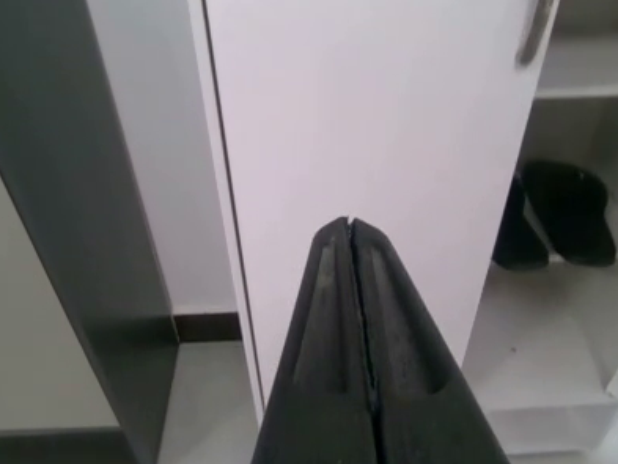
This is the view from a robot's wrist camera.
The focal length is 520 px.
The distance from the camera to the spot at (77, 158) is 56.6 centimeters.
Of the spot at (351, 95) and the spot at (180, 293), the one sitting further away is the spot at (180, 293).
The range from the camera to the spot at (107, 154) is 65.3 centimeters.
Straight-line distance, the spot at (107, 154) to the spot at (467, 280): 46.1 centimeters.
